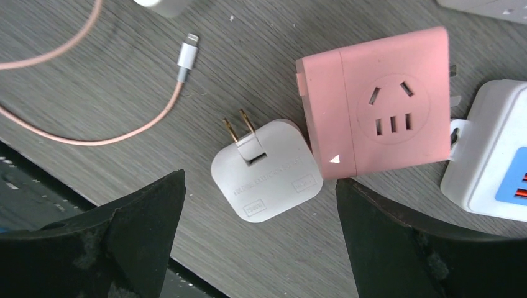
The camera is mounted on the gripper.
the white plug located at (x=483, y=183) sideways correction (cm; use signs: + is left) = -12.9
